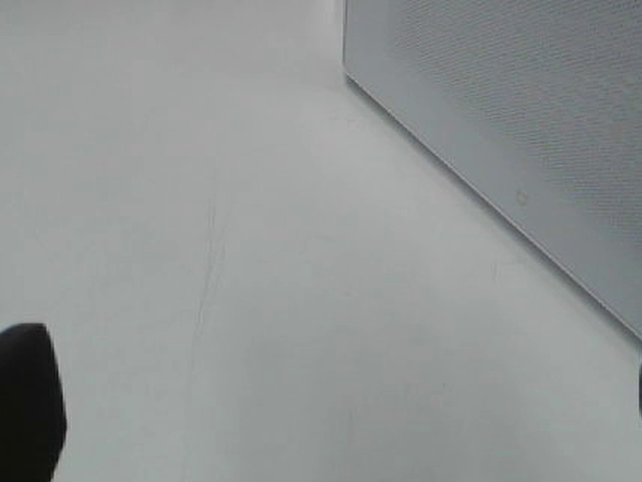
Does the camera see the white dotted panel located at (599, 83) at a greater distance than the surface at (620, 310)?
no

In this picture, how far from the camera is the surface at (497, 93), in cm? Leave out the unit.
40.1

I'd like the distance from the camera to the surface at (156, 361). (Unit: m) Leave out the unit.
0.401

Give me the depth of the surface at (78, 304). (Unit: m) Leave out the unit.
0.421

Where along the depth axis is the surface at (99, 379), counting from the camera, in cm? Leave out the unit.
39.5

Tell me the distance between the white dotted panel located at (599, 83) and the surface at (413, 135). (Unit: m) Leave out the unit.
0.181

